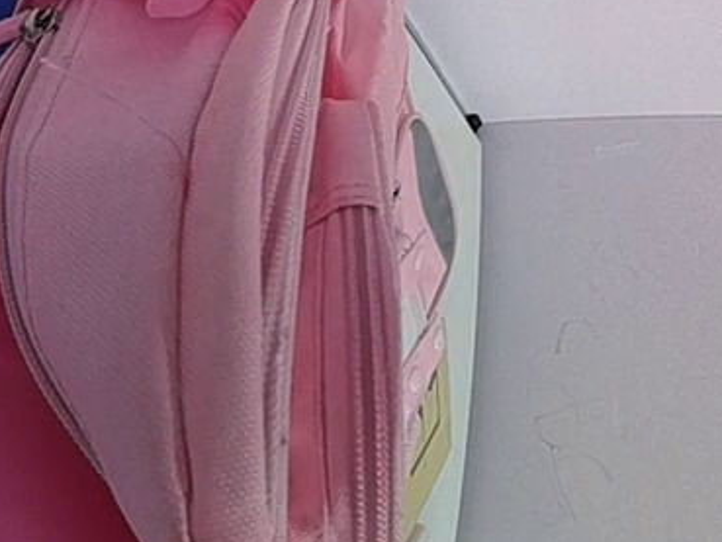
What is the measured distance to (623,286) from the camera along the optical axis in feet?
2.722

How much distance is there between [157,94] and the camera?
0.123 metres

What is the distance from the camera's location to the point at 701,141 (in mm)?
833

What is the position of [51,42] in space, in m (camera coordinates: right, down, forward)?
(-0.068, -0.054, 0.134)

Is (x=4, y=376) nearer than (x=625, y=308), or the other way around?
(x=4, y=376)

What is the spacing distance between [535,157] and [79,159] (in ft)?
2.854

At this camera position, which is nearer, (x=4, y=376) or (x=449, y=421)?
(x=4, y=376)

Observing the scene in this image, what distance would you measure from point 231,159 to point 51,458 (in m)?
0.086

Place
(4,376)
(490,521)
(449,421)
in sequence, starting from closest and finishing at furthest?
(4,376)
(449,421)
(490,521)

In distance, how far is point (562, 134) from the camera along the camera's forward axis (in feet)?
2.996

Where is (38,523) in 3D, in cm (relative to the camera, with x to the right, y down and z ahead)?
(-7.7, 6.1, 14.0)

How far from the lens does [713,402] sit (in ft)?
2.458

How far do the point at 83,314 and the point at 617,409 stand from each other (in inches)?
31.58

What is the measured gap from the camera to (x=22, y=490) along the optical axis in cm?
13.8

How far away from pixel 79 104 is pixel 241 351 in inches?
2.56

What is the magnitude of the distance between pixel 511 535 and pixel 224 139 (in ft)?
2.642

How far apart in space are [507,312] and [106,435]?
82.0cm

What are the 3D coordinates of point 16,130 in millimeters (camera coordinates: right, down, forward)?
(-68, -30, 120)

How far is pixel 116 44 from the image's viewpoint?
135 millimetres

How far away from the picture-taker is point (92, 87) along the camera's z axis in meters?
0.125

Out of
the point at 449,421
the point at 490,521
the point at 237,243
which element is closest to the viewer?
the point at 237,243

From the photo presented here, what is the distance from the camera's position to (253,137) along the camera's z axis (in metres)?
0.115

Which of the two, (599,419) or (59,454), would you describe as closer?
(59,454)
